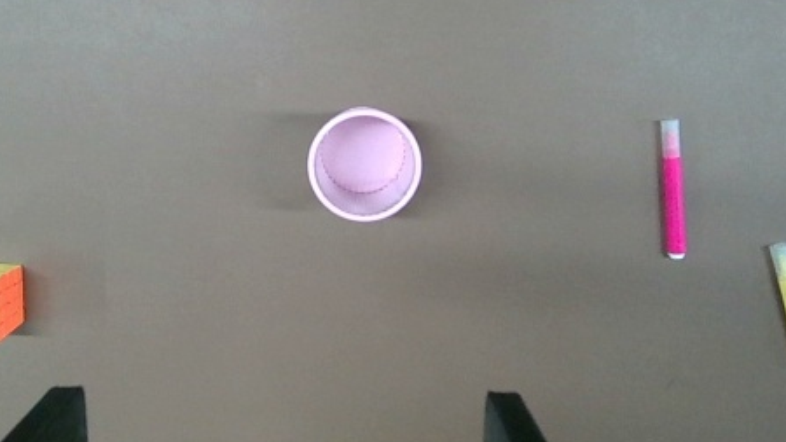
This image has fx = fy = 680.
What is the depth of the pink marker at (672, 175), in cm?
64.1
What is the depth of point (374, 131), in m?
0.628
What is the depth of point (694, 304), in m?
0.651
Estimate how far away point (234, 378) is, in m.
0.676
